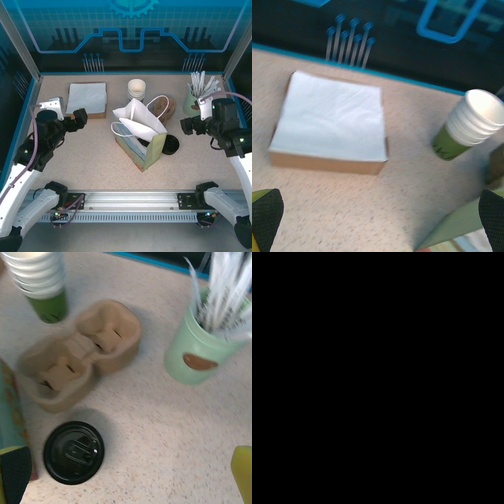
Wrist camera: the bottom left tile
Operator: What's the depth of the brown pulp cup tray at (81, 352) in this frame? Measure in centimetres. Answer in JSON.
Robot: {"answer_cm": 32.4}
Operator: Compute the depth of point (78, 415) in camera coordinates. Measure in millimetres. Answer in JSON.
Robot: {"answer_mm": 378}
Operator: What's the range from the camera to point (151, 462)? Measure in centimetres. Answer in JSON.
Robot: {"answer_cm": 35.6}
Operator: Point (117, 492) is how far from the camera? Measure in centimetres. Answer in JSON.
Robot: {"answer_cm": 33.3}
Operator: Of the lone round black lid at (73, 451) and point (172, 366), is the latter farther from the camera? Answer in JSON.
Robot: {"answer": true}
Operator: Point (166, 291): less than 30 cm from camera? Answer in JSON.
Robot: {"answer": false}
